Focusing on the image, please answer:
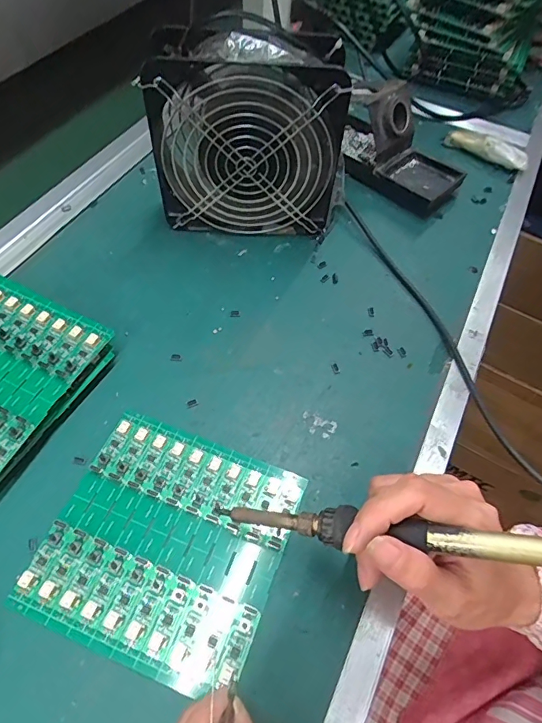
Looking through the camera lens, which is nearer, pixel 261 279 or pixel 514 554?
pixel 514 554

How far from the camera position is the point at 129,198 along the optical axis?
0.45 meters

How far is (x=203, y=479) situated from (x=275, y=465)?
5.0 centimetres

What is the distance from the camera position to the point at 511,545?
0.21m

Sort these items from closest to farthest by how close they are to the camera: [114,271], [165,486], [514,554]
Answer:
[514,554] < [165,486] < [114,271]

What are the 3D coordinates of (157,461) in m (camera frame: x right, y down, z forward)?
(-0.078, 0.068, 0.308)

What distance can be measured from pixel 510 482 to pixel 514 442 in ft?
0.36

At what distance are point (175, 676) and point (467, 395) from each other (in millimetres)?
269

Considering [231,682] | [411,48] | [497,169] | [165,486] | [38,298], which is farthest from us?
[411,48]

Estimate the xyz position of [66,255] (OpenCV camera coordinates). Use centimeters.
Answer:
(-18.5, -9.5, 40.5)

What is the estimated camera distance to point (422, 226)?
0.45 metres

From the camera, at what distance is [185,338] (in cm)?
36.4

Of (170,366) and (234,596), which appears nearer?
(234,596)

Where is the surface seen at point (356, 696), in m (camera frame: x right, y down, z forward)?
(0.046, 0.182, 0.245)

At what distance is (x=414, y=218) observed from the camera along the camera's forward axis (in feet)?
1.50

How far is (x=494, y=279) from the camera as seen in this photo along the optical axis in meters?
0.41

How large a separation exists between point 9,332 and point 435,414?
32.0 cm

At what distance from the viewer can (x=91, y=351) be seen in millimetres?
322

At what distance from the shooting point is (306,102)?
329 millimetres

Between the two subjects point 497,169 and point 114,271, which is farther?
point 497,169

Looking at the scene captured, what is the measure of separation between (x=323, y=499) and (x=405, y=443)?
0.07m

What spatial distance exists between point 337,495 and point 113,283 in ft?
0.83

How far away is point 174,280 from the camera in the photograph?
15.60 inches
